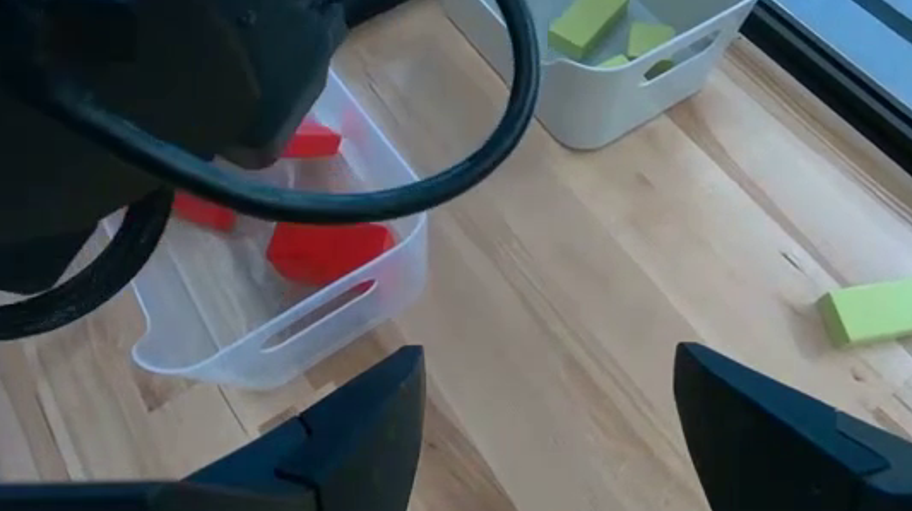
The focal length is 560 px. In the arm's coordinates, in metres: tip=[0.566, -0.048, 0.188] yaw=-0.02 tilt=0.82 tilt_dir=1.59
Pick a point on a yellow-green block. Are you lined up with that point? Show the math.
Yellow-green block: at (882, 311)
Spot straight below the gripper: (540, 474)
Error right in the image ≈ 0.187 m
Error up in the image ≈ 0.081 m
Image right, in the arm's axes = (cos(yaw), sin(yaw)) = (cos(-0.02), sin(-0.02)) = (1.000, -0.020)
Image up, in the arm's axes = (-sin(yaw), cos(yaw)) = (0.020, 1.000)
Move = error right × image right + error up × image up = 0.187 × (1.000, -0.020) + 0.081 × (0.020, 1.000) = (0.189, 0.077) m
New position = tip + move = (0.566, -0.048) + (0.189, 0.077) = (0.755, 0.029) m
Distance to move = √(0.189² + 0.077²) = 0.204 m
Lined up (within 0.02 m)? 0.204 ≥ 0.02, so no
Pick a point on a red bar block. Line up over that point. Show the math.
Red bar block: at (315, 252)
Spot straight below the gripper: (540, 474)
Error right in the image ≈ -0.117 m
Error up in the image ≈ 0.109 m
Image right, in the arm's axes = (cos(yaw), sin(yaw)) = (cos(-0.02), sin(-0.02)) = (1.000, -0.020)
Image up, in the arm's axes = (-sin(yaw), cos(yaw)) = (0.020, 1.000)
Move = error right × image right + error up × image up = -0.117 × (1.000, -0.020) + 0.109 × (0.020, 1.000) = (-0.115, 0.111) m
New position = tip + move = (0.566, -0.048) + (-0.115, 0.111) = (0.451, 0.063) m
Distance to move = √((-0.115)² + 0.111²) = 0.160 m
Lined up before moving (within 0.02 m)? 0.160 ≥ 0.02, so no
